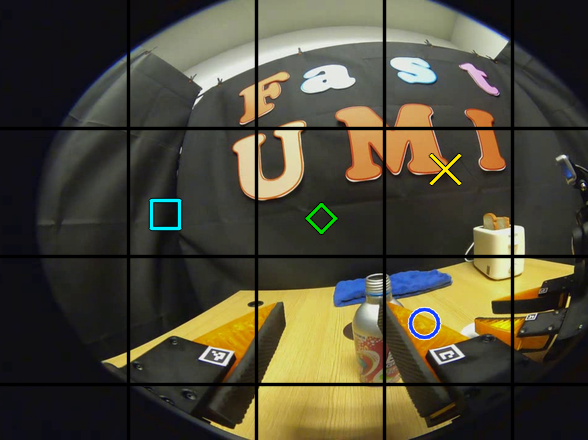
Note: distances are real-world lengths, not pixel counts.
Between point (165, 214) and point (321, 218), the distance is 589 millimetres.
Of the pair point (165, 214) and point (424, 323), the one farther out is point (165, 214).
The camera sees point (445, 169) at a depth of 468 millimetres.
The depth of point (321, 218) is 605 millimetres.
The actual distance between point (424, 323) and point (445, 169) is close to 611 millimetres.
